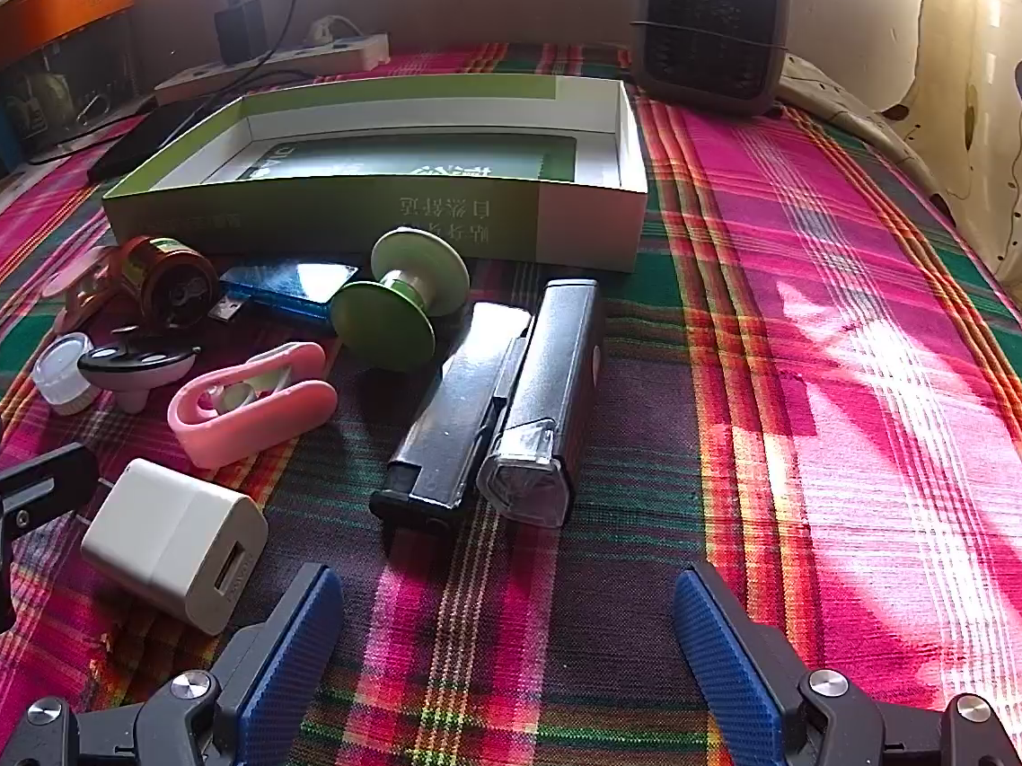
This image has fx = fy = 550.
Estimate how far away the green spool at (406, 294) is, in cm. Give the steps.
Physical span ≈ 4.3 cm
Endpoints: (361, 357), (445, 240)
Span in pixels = √((445 - 361)² + (357 - 240)²) = 144 px
Depth = focal length × physical span / span in pixels = 550 × 4.3 / 144 = 16.4 cm
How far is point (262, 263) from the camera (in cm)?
18.0
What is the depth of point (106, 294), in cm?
19.4
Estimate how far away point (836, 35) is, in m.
0.393
